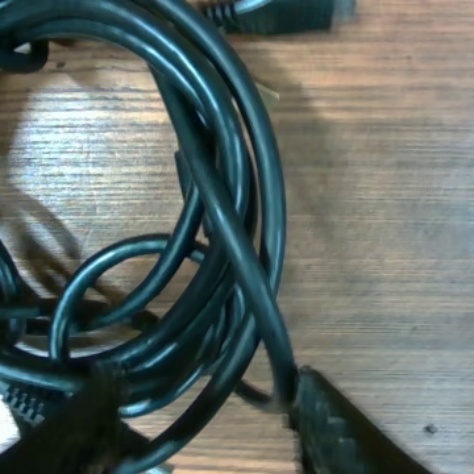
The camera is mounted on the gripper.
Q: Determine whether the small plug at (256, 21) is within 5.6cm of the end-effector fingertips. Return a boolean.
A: False
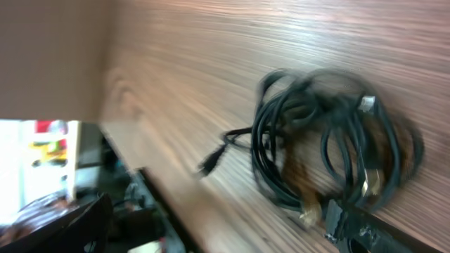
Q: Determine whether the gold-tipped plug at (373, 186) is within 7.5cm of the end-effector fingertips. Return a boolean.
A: False
